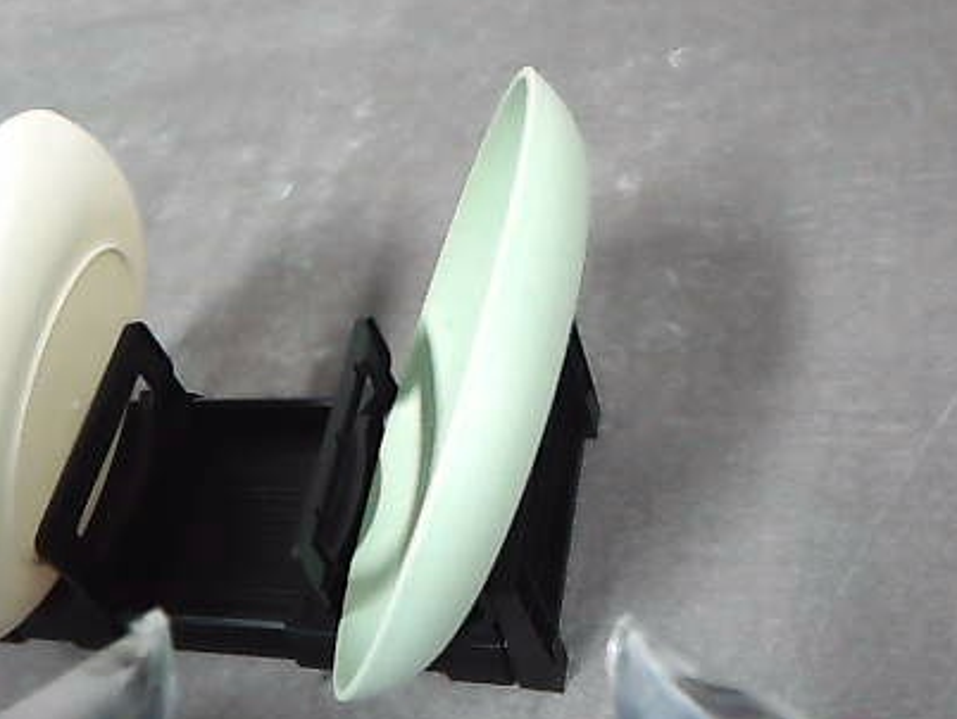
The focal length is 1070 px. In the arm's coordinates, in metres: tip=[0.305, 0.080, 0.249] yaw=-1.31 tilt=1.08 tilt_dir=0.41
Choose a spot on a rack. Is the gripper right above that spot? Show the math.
Rack: at (234, 496)
Going straight down, the gripper lands: below the picture
Offset right in the picture ≈ -0.130 m
Offset up in the picture ≈ 0.208 m
Picture right, in the arm's axes = (cos(yaw), sin(yaw)) = (cos(-1.31), sin(-1.31)) = (0.258, -0.966)
Picture up, in the arm's axes = (-sin(yaw), cos(yaw)) = (0.966, 0.258)
Move = offset right × picture right + offset up × picture up = -0.130 × (0.258, -0.966) + 0.208 × (0.966, 0.258) = (0.167, 0.179) m
New position = tip + move = (0.305, 0.080) + (0.167, 0.179) = (0.472, 0.259) m
Length of the move = √(0.167² + 0.179²) = 0.245 m
Lined up (within 0.02 m)? 0.245 ≥ 0.02, so no
